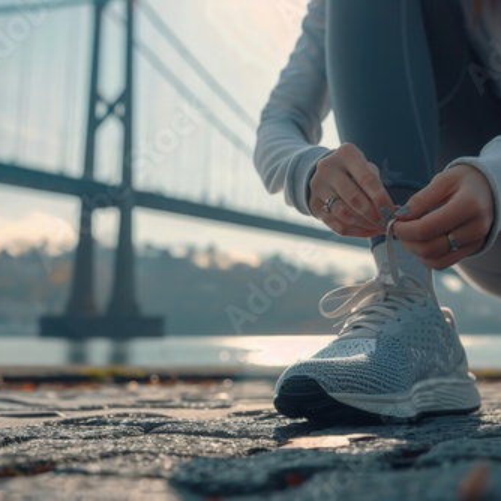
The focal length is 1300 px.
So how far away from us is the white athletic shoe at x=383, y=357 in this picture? approximately 1.48 m
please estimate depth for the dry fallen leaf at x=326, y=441 approximately 1.28 m
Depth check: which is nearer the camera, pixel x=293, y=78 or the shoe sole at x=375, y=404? the shoe sole at x=375, y=404
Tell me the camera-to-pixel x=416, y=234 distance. approximately 1.36 m
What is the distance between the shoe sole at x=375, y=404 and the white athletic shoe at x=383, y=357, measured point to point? approximately 0.07 m
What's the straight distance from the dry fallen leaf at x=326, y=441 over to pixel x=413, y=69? approximately 0.58 m
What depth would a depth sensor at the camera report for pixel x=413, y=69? approximately 1.66 m
